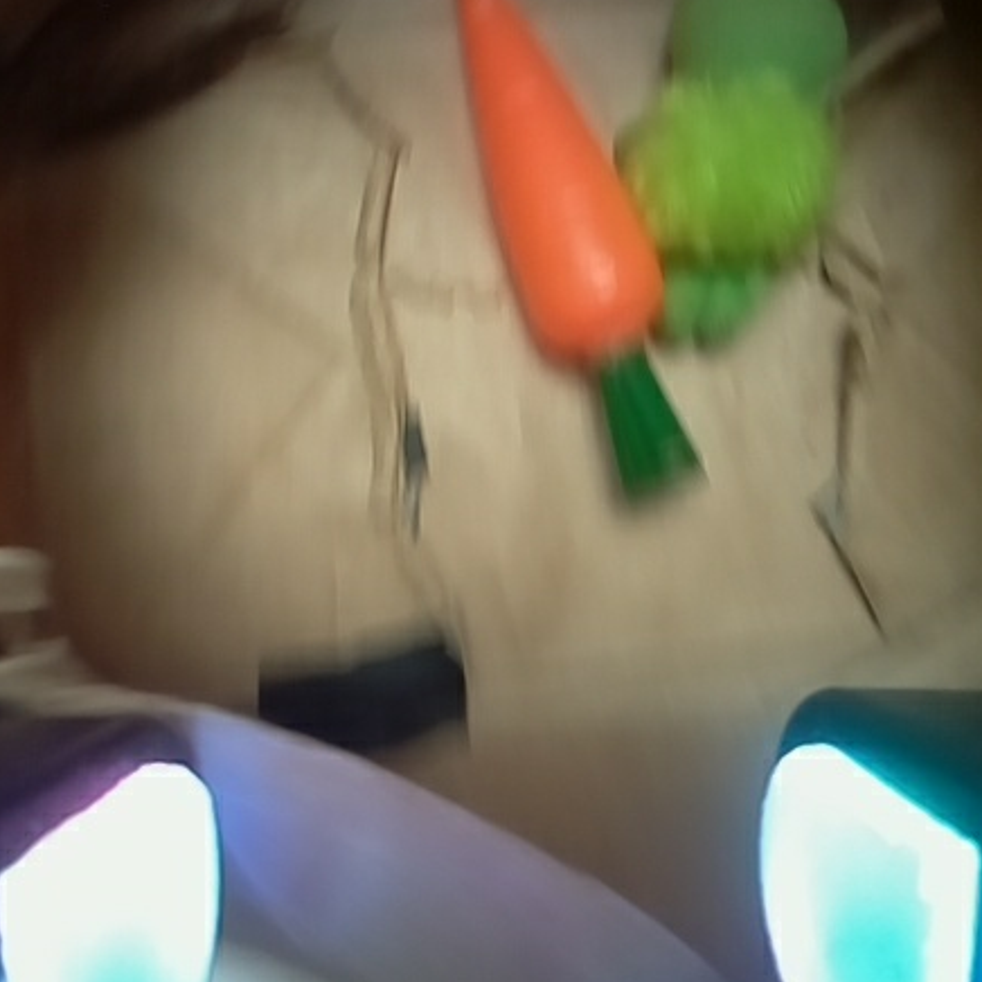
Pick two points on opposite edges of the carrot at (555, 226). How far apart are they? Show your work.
Actual span ≈ 2.8 cm
Opposite edges: (504, 245), (628, 199)
Span in pixels = √((628 − 504)² + (245 − 199)²) = 132 px
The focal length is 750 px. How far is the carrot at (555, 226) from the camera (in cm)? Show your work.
Depth = focal length × actual span / span in pixels = 750 × 2.8 / 132 = 15.9 cm
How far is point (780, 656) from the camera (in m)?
0.172
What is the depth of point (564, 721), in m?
0.173
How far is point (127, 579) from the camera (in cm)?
17.5
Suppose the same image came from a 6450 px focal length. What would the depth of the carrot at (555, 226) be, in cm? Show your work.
Depth = focal length × actual span / span in pixels = 6450 × 2.8 / 132 = 136.8 cm
